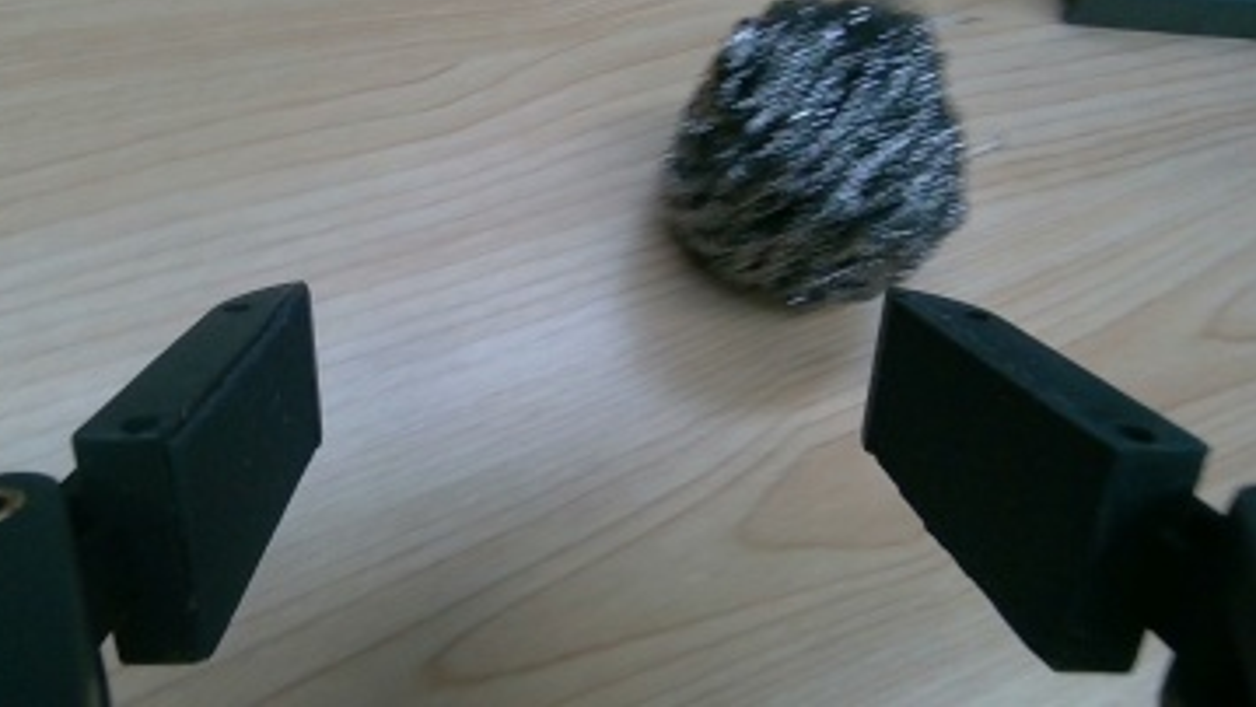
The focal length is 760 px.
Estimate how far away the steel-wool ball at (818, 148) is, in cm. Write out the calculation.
True size: about 5.4 cm
Edges: (677, 133), (962, 164)
Size in pixels = sqrt((962 - 677)^2 + (164 - 133)^2) = 287 px
Depth = focal length * true size / size in pixels = 760 * 5.4 / 287 = 14.3 cm
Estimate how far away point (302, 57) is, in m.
0.19
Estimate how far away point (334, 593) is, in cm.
13.0
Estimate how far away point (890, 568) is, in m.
0.14
